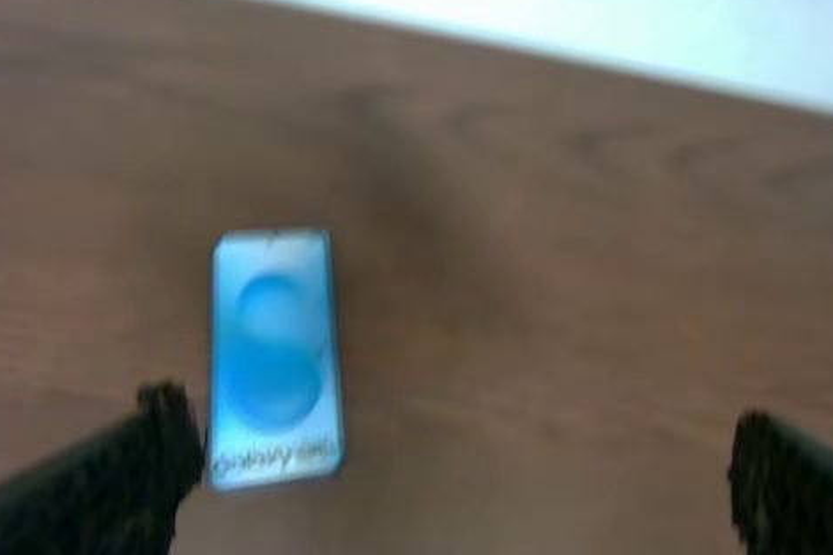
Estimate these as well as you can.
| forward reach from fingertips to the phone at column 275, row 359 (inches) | 8.4 |
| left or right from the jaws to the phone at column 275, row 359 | left |
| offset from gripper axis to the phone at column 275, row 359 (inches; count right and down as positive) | [-4.6, 6.0] |
